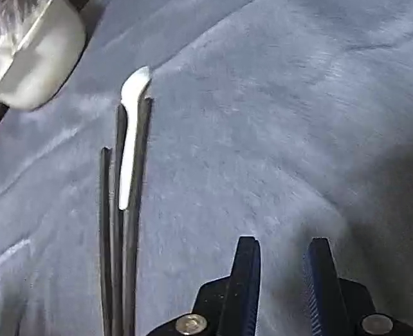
### Range to the spoon at column 129, row 134? Report lengths in cm. Number only.
30.2

### Along the camera's optical axis, how much farther is point column 192, row 60 than point column 329, row 177? Report lengths in cm. Number only.
12.4

### i need the depth for point column 369, row 155
Report lengths in cm. Number only.
16.3

### Compared to point column 368, row 302, how much farther from the lens is point column 379, row 110? Report lengths in cm. Number only.
8.1

